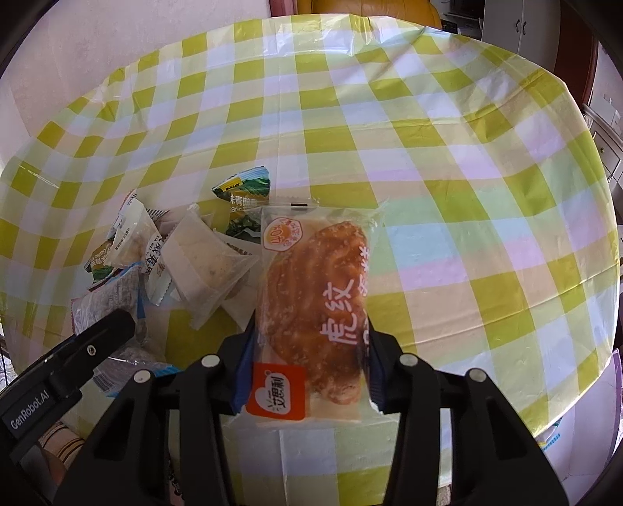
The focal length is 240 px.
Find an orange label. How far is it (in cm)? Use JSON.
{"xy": [277, 392], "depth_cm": 8.5}
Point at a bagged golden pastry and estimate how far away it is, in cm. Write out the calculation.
Pixel: (312, 317)
Endpoints: (257, 308), (367, 316)
Apparent size = √((367 − 257)² + (316 − 308)²) = 110 px
Real size ≈ 4.7 cm
Distance from the camera = focal length × real size ÷ apparent size = 240 × 4.7 ÷ 110 = 10.3 cm
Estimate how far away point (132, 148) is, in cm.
30.3
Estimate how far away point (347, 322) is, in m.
0.092
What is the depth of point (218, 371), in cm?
7.0
